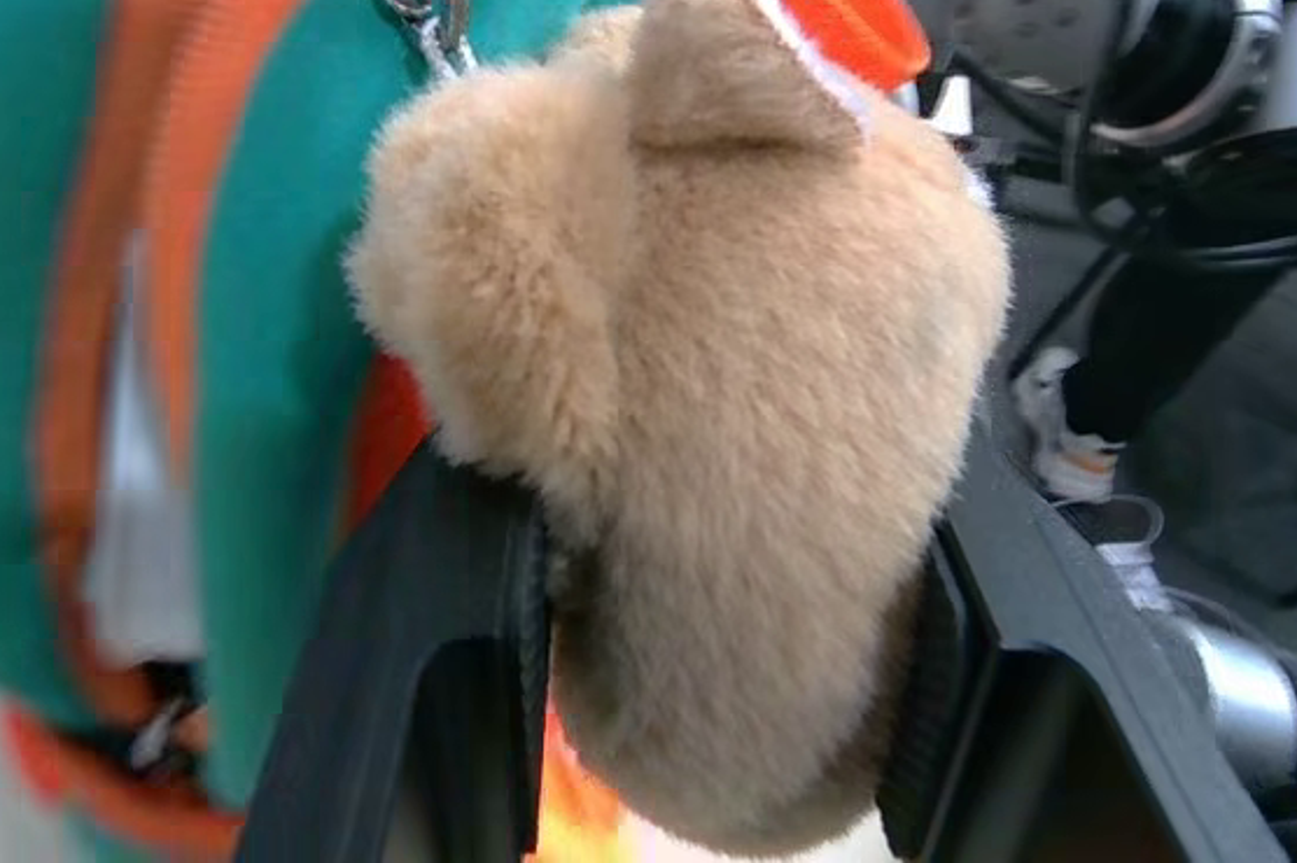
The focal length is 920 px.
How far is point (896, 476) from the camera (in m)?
0.066
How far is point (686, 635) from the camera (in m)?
0.067
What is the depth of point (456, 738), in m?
0.062
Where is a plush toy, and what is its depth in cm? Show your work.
Location: (682, 281)
Opposite edges: (566, 40), (893, 703)
Span in the image = sqrt((893 - 566)^2 + (703 - 40)^2) = 739 px
Real span ≈ 5.7 cm
Depth = focal length * real span / span in the image = 920 * 5.7 / 739 = 7.1 cm
